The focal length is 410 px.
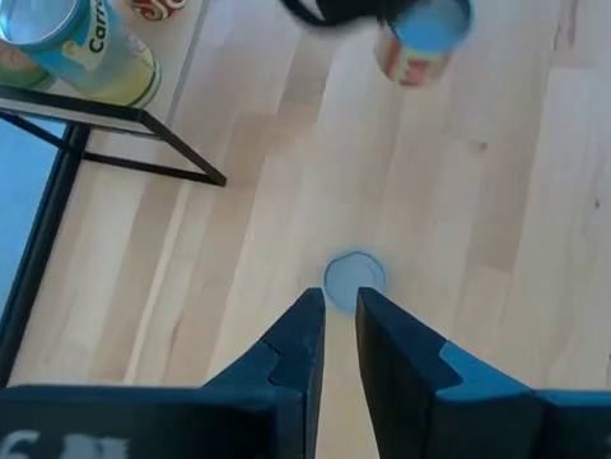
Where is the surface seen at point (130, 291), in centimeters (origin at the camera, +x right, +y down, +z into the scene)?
(-20.5, 7.2, 47.7)

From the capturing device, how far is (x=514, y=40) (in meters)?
0.457

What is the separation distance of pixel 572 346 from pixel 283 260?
0.967 ft

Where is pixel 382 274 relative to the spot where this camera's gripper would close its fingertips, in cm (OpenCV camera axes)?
(6.8, 2.5, 30.1)

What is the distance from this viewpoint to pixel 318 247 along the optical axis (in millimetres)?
449

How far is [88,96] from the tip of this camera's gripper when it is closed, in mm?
304

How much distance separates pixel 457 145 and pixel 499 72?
96 millimetres

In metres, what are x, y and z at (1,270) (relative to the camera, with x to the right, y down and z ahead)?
(-1.107, 0.151, 1.467)

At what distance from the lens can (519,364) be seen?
395 mm

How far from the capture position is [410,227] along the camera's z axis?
43.7cm

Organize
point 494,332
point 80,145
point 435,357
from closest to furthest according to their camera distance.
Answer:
point 435,357
point 494,332
point 80,145

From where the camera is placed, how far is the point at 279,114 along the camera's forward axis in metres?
0.488

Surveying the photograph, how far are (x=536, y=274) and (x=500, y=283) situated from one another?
0.035 metres

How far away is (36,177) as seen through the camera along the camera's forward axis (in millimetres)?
1517

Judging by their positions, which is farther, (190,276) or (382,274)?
(190,276)

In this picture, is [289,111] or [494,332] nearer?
[494,332]

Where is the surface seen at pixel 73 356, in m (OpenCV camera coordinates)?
(-0.272, 0.148, 0.473)

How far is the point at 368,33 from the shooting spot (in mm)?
488

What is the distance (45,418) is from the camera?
1.38 inches

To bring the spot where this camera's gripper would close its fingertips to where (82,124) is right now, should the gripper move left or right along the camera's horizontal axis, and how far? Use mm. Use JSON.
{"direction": "left", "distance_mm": 201}

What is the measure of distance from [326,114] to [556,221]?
0.267 m

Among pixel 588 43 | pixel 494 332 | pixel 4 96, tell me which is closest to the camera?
pixel 4 96

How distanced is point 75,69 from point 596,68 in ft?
1.623

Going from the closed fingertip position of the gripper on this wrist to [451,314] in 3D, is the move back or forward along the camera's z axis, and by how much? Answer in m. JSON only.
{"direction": "forward", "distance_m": 0.304}

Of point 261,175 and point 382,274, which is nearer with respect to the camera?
point 382,274

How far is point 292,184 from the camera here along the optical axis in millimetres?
468

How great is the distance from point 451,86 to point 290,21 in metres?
0.211
